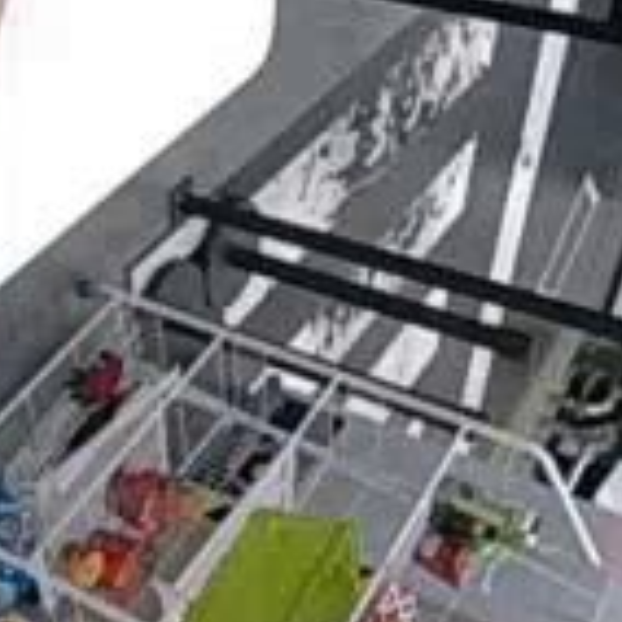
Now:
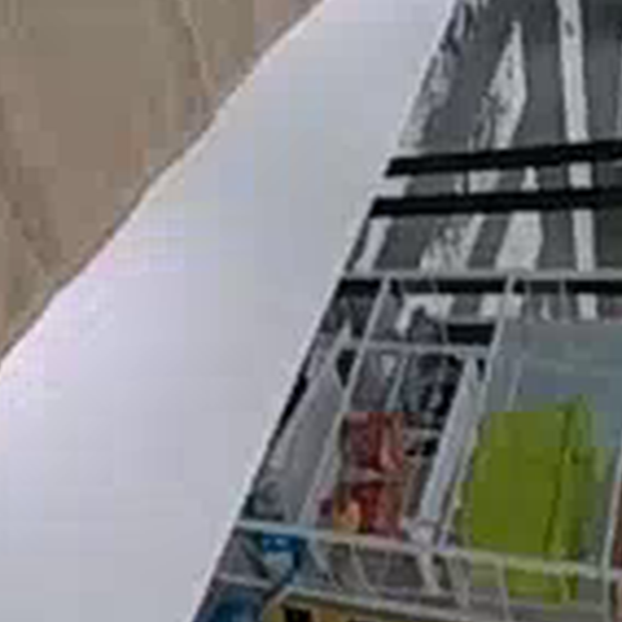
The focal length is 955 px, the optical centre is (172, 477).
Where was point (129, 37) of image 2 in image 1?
out of view
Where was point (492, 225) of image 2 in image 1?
[384, 326]
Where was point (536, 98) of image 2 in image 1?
[473, 216]
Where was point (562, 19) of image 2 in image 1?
[523, 151]
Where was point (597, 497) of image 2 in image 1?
out of view
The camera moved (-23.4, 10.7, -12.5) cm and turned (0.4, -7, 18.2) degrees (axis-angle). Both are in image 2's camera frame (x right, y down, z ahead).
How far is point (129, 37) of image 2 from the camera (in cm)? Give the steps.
Same point in image 1: out of view, so can't triangulate
Estimated depth ≈ 49.9 cm
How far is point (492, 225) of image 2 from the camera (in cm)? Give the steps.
Same point in image 1: (384, 326)
Lens distortion: small
With the camera's turn undone = (384, 326) rotated by (-0.4, 7, -18.2) degrees = (449, 249)
Parallax in x = 449 − 492 = -43 px
Pixels from centre = 449 − 172 = 277 px
Depth = (focal length × move right − pixels from centre × move ahead) / parallax = (955 × (-23.4) − 277 × (-12.5)) / (-43) = (-22347 − (-3462.5)) / (-43) = -18884.5 / (-43) = 439.2 cm
